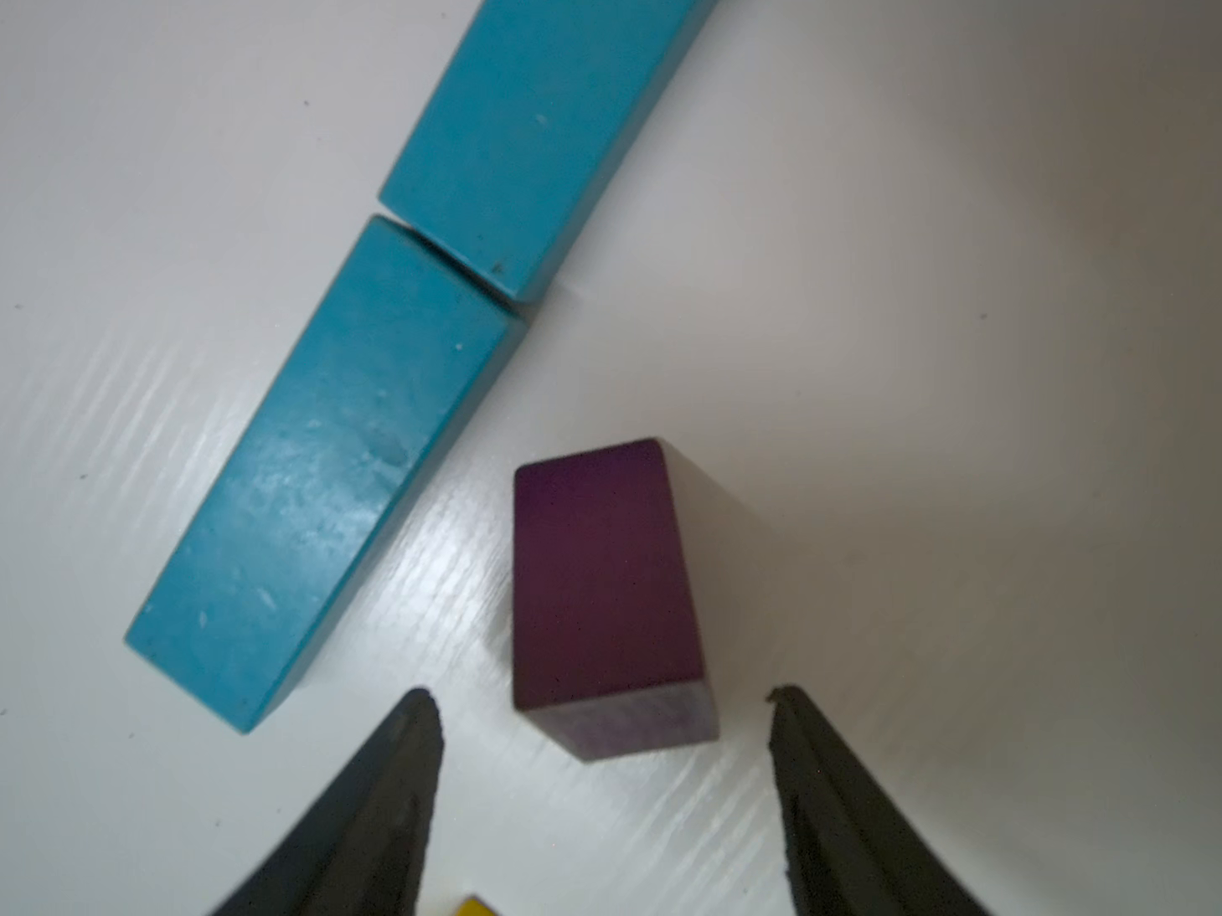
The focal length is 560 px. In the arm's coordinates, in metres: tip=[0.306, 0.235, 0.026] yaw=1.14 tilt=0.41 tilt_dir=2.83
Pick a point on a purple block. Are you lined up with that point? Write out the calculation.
Purple block: at (609, 670)
Where the gripper would land: (598, 724)
Gap right in the picture ≈ 0.001 m
Gap up in the picture ≈ 0.014 m
Picture right, in the arm's axes = (cos(yaw), sin(yaw)) = (cos(1.14), sin(1.14)) = (0.418, 0.909)
Picture up, in the arm's axes = (-sin(yaw), cos(yaw)) = (-0.909, 0.418)
Move = gap right × picture right + gap up × picture up = 0.001 × (0.418, 0.909) + 0.014 × (-0.909, 0.418) = (-0.012, 0.007) m
New position = tip + move = (0.306, 0.235) + (-0.012, 0.007) = (0.294, 0.242) m
Length of the move = √((-0.012)² + 0.007²) = 0.014 m
Lined up (within 0.02 m)? 0.014 < 0.02, so yes
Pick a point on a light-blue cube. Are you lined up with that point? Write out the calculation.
Light-blue cube: at (408, 342)
Where the gripper would land: (598, 724)
Gap right in the picture ≈ -0.034 m
Gap up in the picture ≈ 0.060 m
Picture right, in the arm's axes = (cos(yaw), sin(yaw)) = (cos(1.14), sin(1.14)) = (0.418, 0.909)
Picture up, in the arm's axes = (-sin(yaw), cos(yaw)) = (-0.909, 0.418)
Move = gap right × picture right + gap up × picture up = -0.034 × (0.418, 0.909) + 0.060 × (-0.909, 0.418) = (-0.069, -0.006) m
New position = tip + move = (0.306, 0.235) + (-0.069, -0.006) = (0.237, 0.229) m
Length of the move = √((-0.069)² + (-0.006)²) = 0.069 m
Lined up (within 0.02 m)? 0.069 ≥ 0.02, so no
